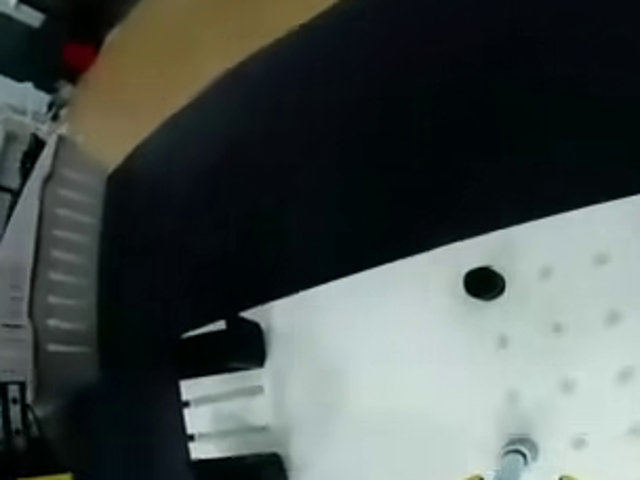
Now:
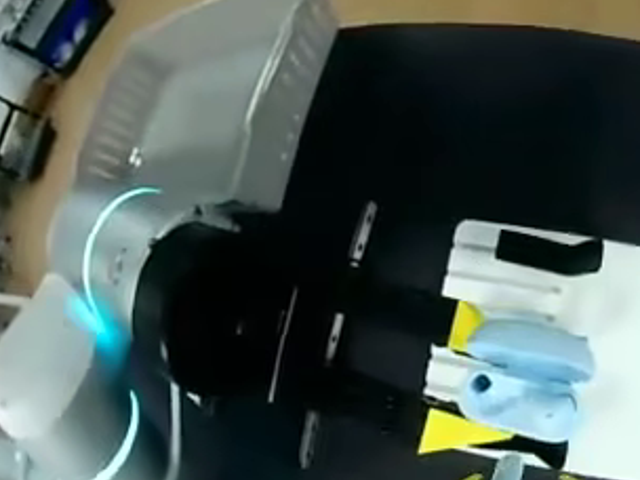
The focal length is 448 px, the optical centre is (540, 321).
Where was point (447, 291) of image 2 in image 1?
[191, 429]
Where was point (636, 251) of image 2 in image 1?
[330, 292]
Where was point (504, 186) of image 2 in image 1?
[205, 280]
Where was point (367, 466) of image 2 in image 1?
out of view
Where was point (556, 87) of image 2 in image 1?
[236, 129]
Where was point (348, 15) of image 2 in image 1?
hidden
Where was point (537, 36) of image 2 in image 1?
[223, 85]
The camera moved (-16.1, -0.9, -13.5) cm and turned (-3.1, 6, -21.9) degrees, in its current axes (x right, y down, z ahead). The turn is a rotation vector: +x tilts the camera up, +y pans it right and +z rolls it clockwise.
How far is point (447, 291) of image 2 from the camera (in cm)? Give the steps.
Same point in image 1: (191, 429)
Lens distortion: too large to triangulate
Depth by eye ~ 30.6 cm
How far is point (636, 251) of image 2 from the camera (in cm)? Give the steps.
Same point in image 1: (330, 292)
Lens distortion: too large to triangulate
Depth by eye ~ 30.0 cm
